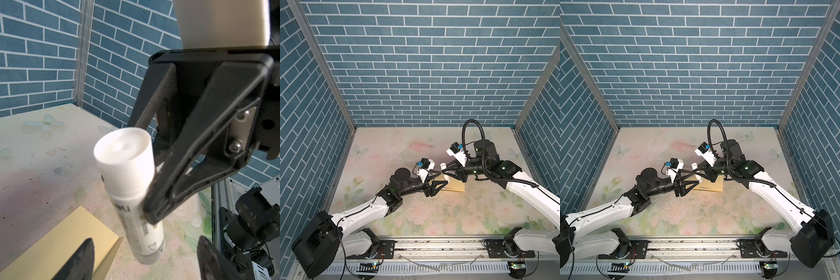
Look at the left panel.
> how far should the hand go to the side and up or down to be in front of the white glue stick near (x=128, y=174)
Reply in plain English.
I'd say 0.6 cm left and 5.4 cm up.
